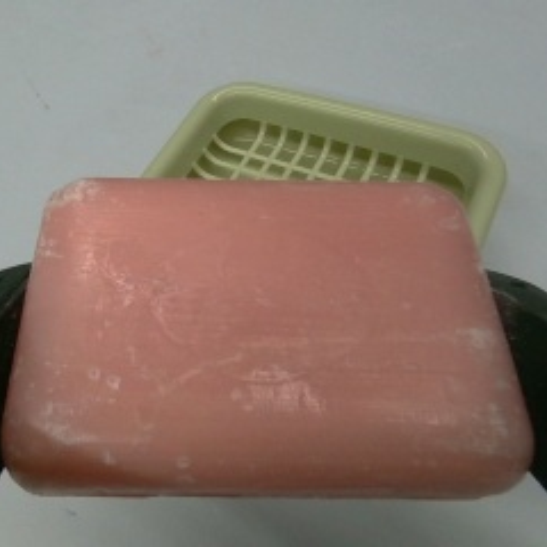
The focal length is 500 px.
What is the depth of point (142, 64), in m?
0.285
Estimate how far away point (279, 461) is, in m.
0.064
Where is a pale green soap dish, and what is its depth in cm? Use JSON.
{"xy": [263, 131], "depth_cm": 21.5}
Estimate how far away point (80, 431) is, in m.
0.065
